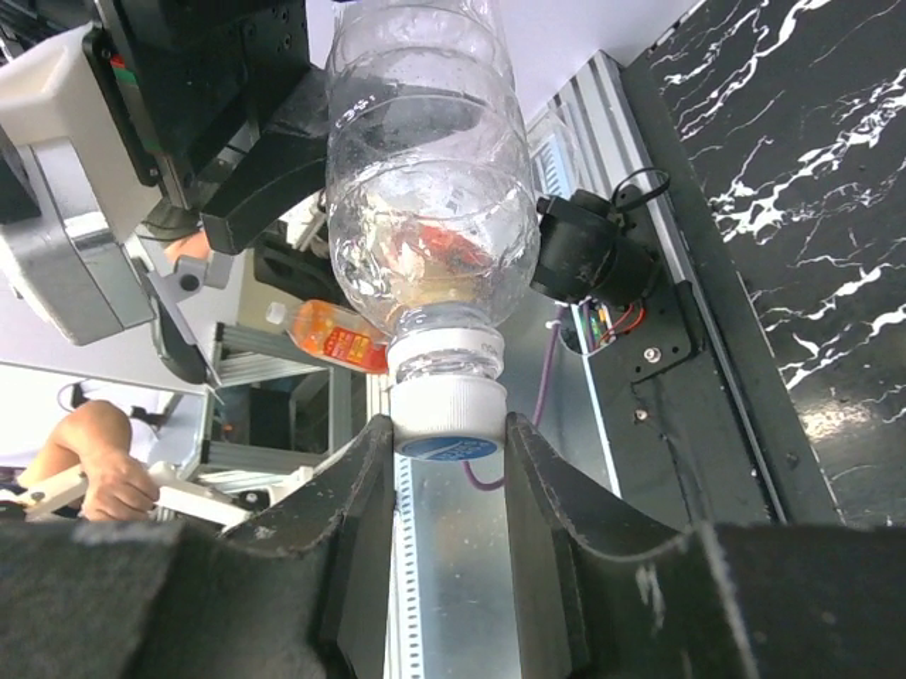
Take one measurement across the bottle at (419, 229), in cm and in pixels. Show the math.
True size ≈ 6.1 cm
Endpoints: (329, 233), (538, 226)
Size in pixels = √((538 - 329)² + (233 - 226)²) = 209 px
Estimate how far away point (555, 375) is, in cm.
59.9
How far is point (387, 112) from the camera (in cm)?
15.6
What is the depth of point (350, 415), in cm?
245.1
